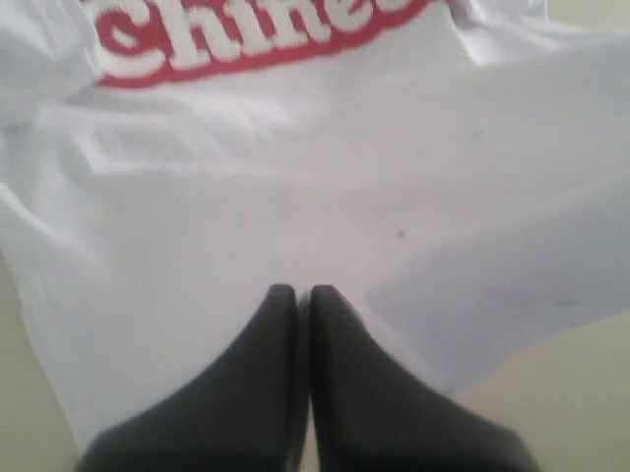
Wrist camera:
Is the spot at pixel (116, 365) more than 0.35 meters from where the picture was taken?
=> nope
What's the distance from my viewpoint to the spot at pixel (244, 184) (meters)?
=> 0.316
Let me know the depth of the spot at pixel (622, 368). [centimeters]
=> 32.8
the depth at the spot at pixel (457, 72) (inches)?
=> 14.2
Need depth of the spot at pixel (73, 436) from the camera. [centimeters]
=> 25.8
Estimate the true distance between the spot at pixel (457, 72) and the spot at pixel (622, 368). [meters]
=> 0.234
